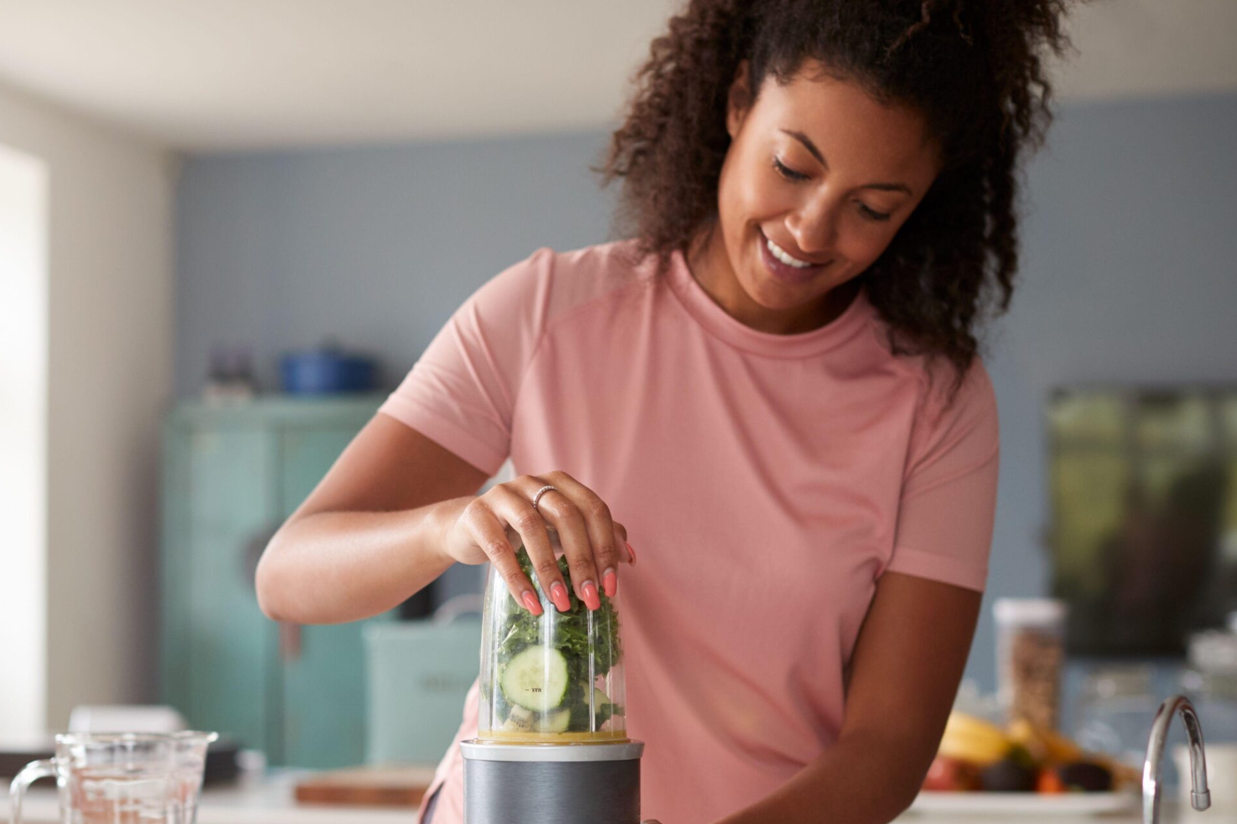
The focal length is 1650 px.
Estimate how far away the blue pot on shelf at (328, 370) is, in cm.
571.1
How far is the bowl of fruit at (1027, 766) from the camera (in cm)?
251.2
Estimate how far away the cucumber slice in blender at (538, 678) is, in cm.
98.3
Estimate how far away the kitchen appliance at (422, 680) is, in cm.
308.6
